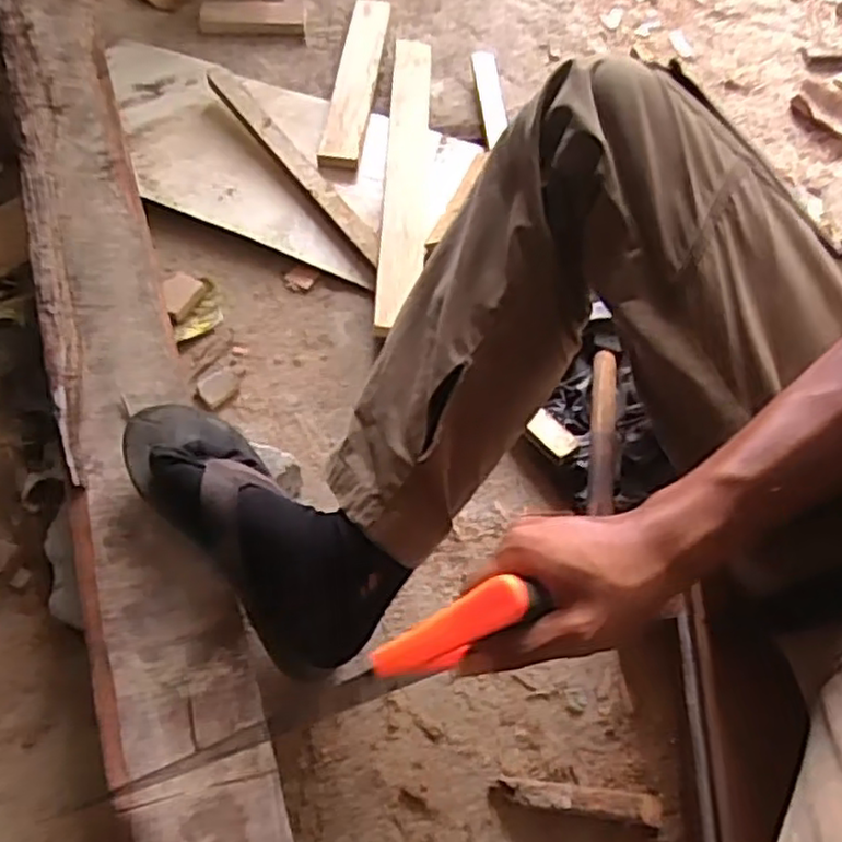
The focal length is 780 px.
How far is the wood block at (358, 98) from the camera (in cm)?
106.9
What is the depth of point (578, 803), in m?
0.638
